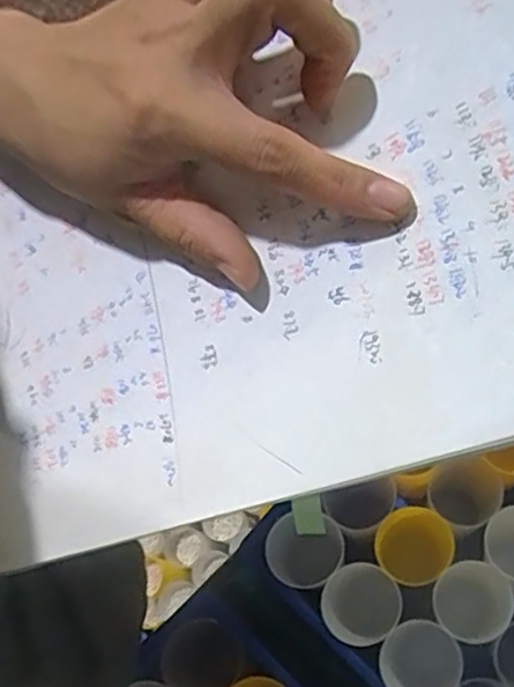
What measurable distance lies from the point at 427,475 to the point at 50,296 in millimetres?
356

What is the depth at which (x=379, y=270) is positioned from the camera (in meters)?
0.228

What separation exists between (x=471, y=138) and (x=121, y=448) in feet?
0.556

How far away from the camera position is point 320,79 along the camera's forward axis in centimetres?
23.1

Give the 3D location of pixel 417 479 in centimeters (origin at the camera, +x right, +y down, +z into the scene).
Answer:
(13.5, 11.4, 55.7)

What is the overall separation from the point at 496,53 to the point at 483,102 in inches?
0.53

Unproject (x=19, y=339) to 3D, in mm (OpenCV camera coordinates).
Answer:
(-98, 1, 318)

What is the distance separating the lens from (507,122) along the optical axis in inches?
8.17

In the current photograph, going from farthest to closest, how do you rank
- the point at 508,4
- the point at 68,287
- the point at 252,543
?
the point at 252,543 → the point at 68,287 → the point at 508,4

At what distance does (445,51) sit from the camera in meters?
0.224

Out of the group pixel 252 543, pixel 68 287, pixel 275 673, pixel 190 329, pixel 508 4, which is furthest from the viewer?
pixel 252 543

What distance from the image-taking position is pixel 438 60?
0.741 ft

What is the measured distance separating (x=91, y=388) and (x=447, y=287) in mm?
151

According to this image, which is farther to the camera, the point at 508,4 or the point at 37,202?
the point at 37,202

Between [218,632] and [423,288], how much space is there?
40.7cm

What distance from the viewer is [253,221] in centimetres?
25.9

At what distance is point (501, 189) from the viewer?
20.5 centimetres

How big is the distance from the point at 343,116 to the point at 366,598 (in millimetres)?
472

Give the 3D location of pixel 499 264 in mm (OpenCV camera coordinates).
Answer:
(74, -24, 204)

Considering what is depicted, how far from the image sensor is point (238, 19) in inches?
8.75

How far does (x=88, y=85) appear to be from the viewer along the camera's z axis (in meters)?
0.253

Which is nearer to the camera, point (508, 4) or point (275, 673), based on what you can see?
point (508, 4)

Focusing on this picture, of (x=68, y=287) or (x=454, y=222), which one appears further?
(x=68, y=287)
